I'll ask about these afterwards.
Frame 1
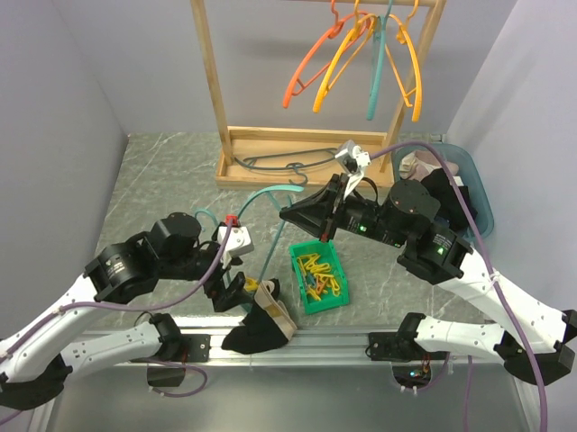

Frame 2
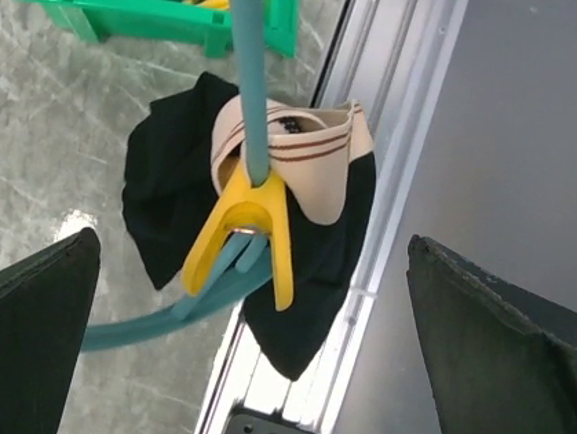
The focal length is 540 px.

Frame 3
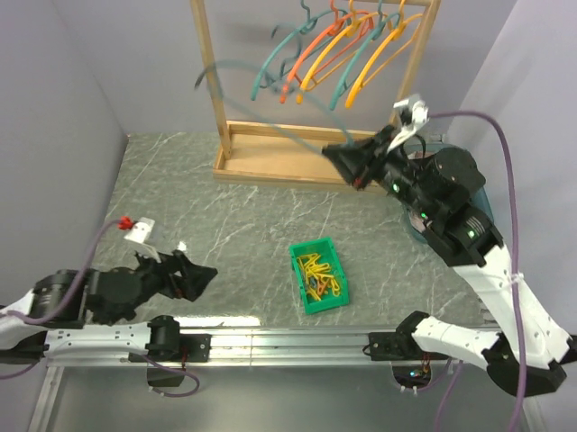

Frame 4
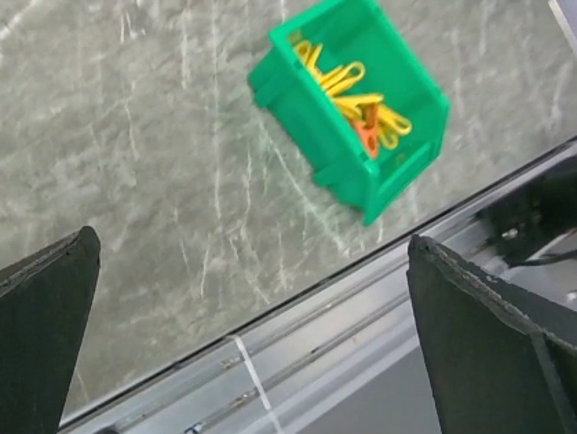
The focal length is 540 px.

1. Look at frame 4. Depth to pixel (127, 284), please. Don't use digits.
Forty centimetres.
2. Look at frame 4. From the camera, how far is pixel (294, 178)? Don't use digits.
Forty-nine centimetres.
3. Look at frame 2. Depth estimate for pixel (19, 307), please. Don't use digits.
Ten centimetres.
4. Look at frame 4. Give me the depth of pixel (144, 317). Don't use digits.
Forty centimetres.
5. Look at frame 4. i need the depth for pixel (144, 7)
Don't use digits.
Forty-five centimetres.
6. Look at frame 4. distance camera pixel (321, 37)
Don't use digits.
Fifty-one centimetres.
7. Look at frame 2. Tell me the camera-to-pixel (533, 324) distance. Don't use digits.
Nine centimetres.
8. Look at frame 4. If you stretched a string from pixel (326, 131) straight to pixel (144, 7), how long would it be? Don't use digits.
Nineteen centimetres.
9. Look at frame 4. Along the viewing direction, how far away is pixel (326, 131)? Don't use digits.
Forty-five centimetres.
